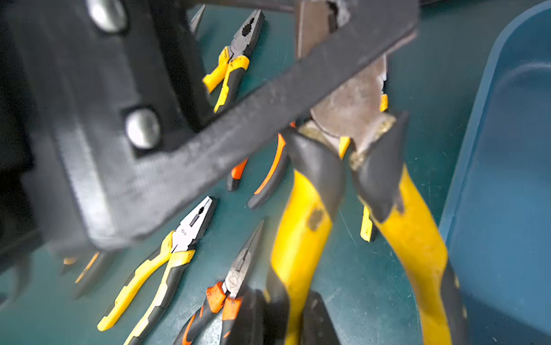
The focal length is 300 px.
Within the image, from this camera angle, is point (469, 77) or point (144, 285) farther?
point (144, 285)

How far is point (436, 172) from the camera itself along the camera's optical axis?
26.0 centimetres

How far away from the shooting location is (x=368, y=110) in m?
0.07

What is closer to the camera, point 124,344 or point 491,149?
point 491,149

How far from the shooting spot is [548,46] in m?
0.22

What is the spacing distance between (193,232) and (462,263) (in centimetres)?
24.1

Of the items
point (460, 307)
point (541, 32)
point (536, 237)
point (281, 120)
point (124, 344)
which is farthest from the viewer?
point (124, 344)

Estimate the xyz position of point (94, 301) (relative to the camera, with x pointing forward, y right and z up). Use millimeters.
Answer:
(357, -207, -135)

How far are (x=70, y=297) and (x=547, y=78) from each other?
0.52 m

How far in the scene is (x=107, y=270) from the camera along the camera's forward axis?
1.180ft

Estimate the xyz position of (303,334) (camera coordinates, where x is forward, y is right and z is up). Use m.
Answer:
(0.083, 0.007, -0.039)

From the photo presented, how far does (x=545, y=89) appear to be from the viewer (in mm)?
238

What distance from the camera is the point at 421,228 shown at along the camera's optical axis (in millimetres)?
77

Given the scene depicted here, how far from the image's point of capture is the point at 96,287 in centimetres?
36.0

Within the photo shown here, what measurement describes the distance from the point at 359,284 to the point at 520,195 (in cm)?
14.0

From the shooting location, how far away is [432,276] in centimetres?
8.2

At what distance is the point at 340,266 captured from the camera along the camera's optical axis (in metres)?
0.27

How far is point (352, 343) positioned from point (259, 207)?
13.4 centimetres

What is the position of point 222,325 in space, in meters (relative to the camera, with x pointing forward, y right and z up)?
(0.296, -0.050, -0.132)

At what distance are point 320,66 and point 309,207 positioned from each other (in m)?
0.03

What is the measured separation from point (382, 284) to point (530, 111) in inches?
6.93

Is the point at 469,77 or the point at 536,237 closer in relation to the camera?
the point at 536,237

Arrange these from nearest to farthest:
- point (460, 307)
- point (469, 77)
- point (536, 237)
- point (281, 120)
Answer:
point (281, 120)
point (460, 307)
point (536, 237)
point (469, 77)
